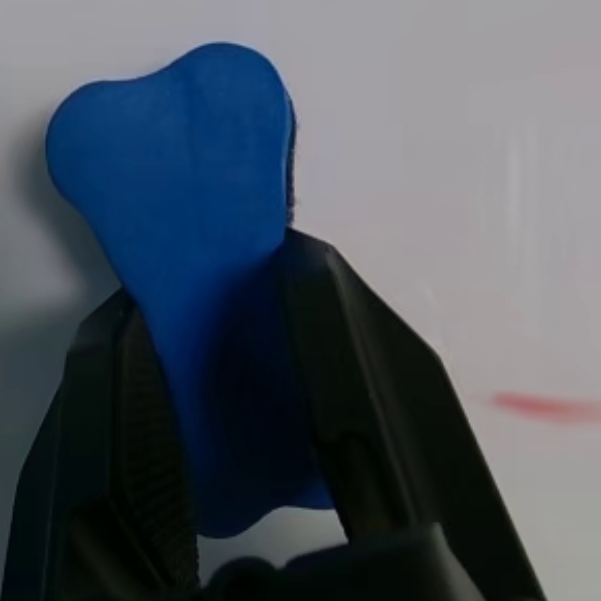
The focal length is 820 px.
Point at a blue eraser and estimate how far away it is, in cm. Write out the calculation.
Pixel: (173, 156)
Opposite edges: (149, 75), (292, 504)
Apparent span = √((292 - 149)² + (504 - 75)²) = 452 px
Actual span ≈ 7.0 cm
Distance from the camera = focal length · actual span / apparent span = 820 · 7.0 / 452 = 12.7 cm
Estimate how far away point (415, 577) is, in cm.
6.2
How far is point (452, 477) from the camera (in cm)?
8.3
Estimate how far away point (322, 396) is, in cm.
9.1
